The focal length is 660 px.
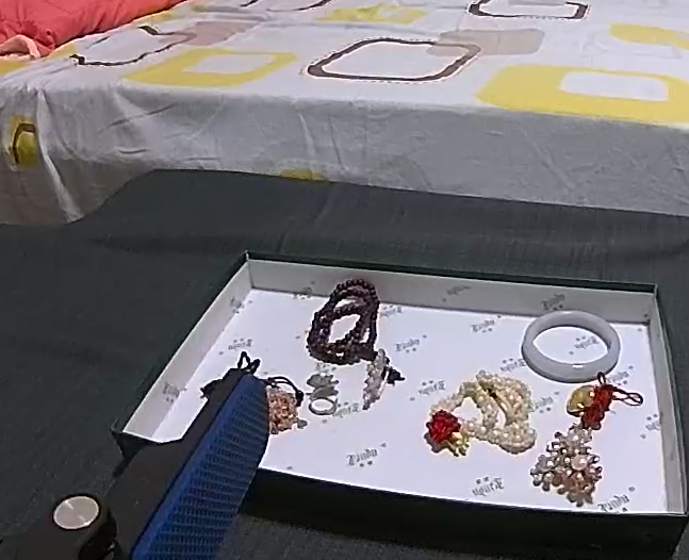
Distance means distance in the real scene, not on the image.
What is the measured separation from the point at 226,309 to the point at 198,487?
41.9cm

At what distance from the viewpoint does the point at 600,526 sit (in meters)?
0.292

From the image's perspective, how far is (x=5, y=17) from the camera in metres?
1.259

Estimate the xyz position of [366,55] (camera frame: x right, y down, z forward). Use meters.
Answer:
(0.026, -0.327, 0.922)

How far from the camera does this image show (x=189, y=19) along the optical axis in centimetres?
130.5

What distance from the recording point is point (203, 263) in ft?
1.957

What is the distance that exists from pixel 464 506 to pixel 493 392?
0.120 meters

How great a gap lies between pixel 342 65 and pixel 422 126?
24.8 centimetres

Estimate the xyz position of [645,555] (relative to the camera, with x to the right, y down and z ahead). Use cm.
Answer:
(15.0, 15.2, 29.8)

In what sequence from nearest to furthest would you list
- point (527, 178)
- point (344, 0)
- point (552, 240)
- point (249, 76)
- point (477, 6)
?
point (552, 240) < point (527, 178) < point (249, 76) < point (477, 6) < point (344, 0)

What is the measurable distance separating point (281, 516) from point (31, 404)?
223 millimetres

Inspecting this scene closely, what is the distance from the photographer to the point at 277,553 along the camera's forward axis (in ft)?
1.102

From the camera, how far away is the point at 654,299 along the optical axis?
0.437 metres

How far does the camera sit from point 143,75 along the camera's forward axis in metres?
0.947

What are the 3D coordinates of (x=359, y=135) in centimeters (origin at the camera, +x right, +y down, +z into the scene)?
(1.5, -16.5, 73.9)

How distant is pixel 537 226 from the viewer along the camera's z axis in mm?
613

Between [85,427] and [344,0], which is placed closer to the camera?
[85,427]

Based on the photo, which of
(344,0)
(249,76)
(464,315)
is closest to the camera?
(464,315)

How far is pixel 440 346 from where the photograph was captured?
464 mm

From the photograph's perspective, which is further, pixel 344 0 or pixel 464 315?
pixel 344 0

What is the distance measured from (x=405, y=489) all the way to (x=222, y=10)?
4.190 ft

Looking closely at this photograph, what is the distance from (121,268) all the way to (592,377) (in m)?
0.425

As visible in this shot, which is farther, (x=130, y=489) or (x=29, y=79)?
(x=29, y=79)
